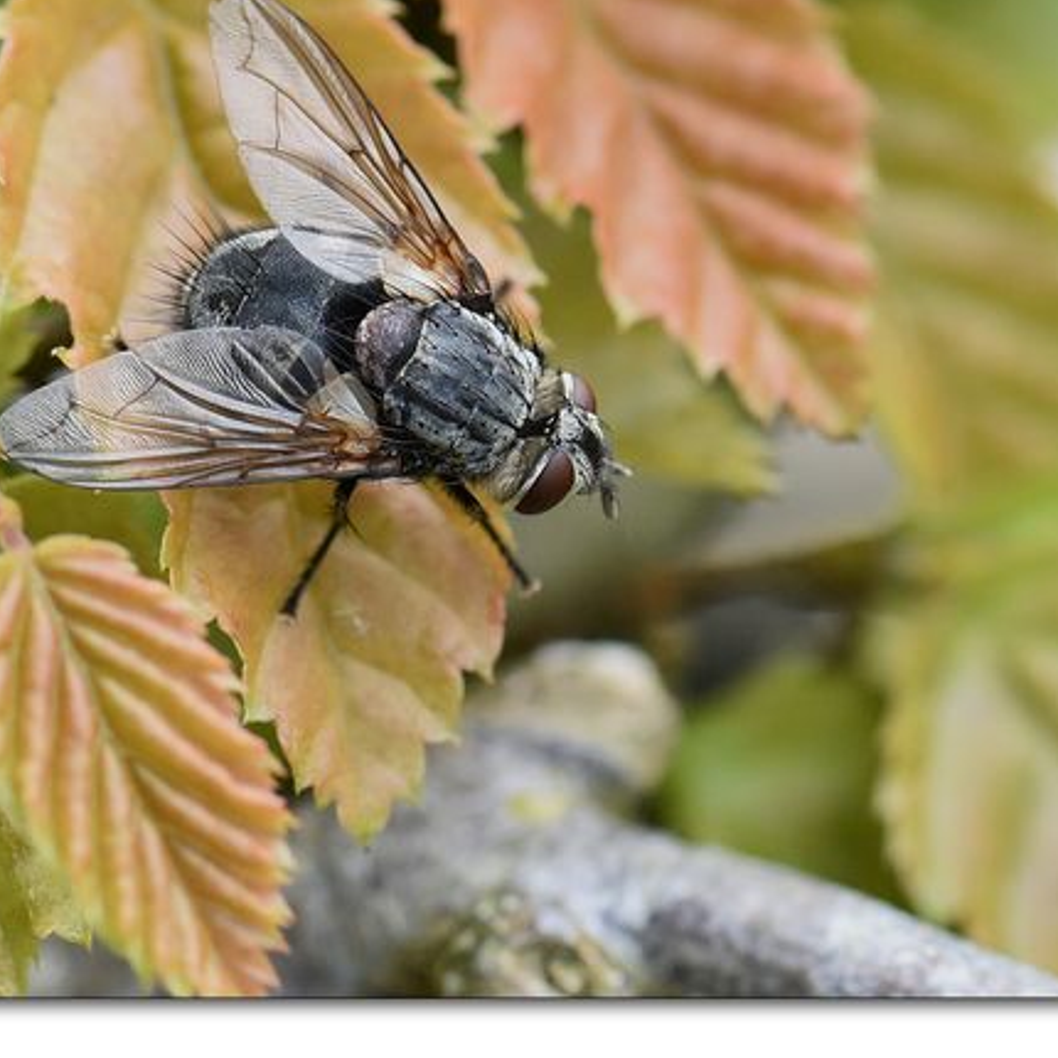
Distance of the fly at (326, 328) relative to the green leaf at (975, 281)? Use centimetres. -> roughly 2.5 cm
